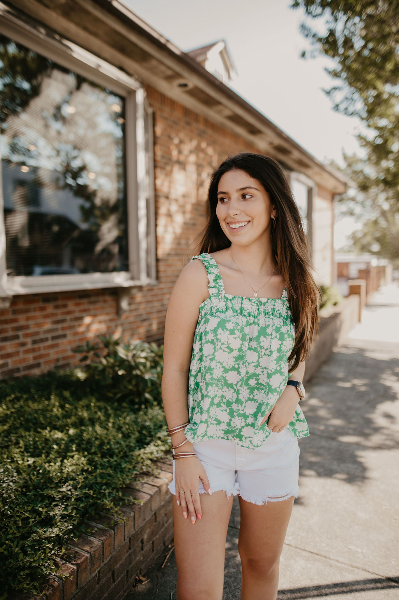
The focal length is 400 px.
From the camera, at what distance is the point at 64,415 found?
291 cm

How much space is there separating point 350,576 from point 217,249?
1914mm

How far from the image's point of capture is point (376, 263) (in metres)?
56.0

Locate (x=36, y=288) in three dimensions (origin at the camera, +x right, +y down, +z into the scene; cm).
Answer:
(-144, -10, 351)

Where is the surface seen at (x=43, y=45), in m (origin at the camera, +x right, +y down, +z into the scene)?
(-1.39, -2.26, 3.53)

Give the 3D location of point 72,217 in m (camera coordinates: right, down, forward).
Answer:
(-1.29, -0.84, 4.05)

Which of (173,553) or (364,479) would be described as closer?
(173,553)

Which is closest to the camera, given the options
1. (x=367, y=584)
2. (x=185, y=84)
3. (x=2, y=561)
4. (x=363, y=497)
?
(x=2, y=561)

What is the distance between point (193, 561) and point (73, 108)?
13.1 feet

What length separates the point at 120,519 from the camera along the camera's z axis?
1914mm

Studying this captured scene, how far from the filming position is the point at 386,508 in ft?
9.11

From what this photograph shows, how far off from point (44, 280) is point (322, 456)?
2.99 metres

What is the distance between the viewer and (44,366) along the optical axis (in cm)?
381

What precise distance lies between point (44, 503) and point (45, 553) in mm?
284

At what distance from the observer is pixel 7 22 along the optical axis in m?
3.15

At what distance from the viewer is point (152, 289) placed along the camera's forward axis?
5.20 meters

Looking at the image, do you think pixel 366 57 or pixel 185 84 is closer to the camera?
pixel 185 84

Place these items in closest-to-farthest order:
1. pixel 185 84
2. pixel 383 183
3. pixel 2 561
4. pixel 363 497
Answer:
pixel 2 561
pixel 363 497
pixel 185 84
pixel 383 183

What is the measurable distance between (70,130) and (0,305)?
1901 mm

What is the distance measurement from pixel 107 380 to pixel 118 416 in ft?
1.62

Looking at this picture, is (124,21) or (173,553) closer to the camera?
(173,553)

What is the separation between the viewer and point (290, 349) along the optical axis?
1.57 meters

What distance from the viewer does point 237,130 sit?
6.93m
